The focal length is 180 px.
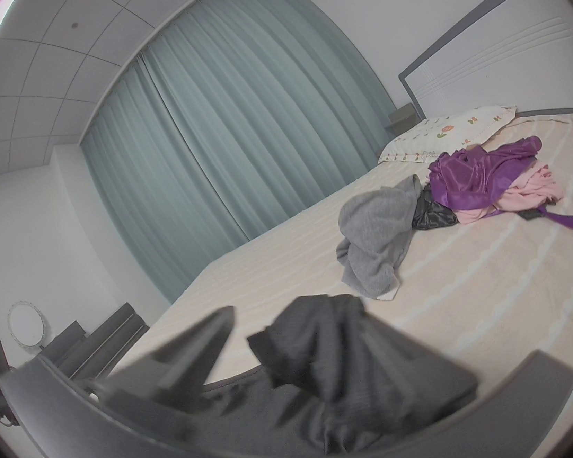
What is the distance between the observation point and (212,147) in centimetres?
140.4

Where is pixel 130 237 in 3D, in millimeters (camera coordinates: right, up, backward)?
(-2013, -139, -1856)

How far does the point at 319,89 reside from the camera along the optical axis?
1.182 m

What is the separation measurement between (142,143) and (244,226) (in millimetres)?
1430

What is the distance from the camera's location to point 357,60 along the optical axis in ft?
3.493

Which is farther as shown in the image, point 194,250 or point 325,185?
point 194,250

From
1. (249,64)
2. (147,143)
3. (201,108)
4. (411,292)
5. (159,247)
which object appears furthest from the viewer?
(159,247)

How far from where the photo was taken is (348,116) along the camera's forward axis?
4.090 feet

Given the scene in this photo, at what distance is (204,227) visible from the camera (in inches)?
65.57

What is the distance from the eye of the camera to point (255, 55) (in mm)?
1104

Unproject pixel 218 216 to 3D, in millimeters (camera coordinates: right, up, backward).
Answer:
(-632, 115, -1609)

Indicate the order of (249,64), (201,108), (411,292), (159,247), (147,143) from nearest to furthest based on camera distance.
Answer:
(411,292) < (249,64) < (201,108) < (147,143) < (159,247)

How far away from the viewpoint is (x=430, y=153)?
1.768 ft

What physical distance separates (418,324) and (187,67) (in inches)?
86.35

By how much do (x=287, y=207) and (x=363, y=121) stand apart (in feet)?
3.200

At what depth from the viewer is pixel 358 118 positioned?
4.125 ft

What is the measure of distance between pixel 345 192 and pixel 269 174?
0.711 meters

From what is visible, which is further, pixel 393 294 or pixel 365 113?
pixel 365 113

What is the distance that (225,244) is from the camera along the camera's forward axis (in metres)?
1.702

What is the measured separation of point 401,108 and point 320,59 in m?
0.764

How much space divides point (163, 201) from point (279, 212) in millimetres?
1227

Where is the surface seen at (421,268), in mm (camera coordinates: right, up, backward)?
(227, -70, -259)

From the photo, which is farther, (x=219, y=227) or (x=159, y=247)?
(x=159, y=247)
